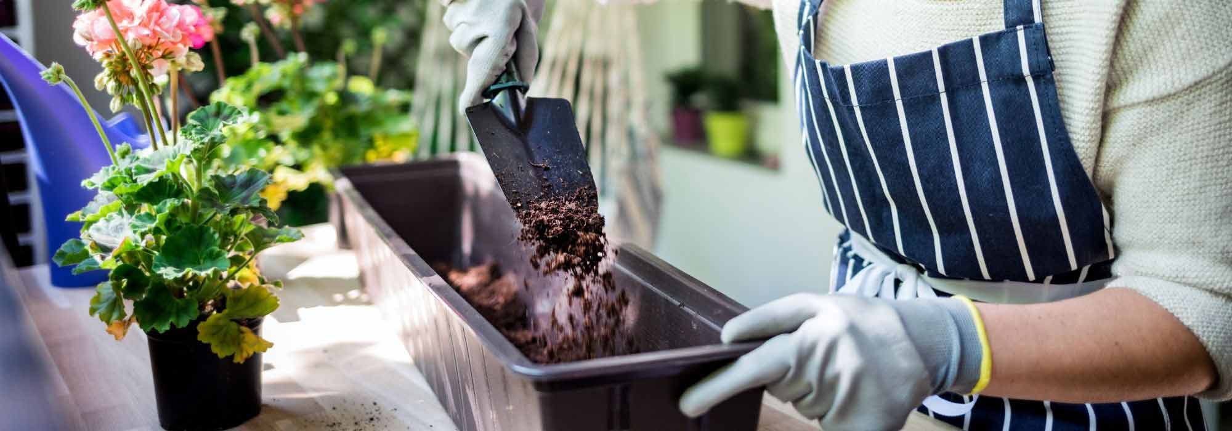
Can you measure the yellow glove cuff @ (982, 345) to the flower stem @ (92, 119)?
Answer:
0.864 m
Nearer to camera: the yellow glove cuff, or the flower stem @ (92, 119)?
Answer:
the yellow glove cuff
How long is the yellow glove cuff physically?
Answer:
0.077 m
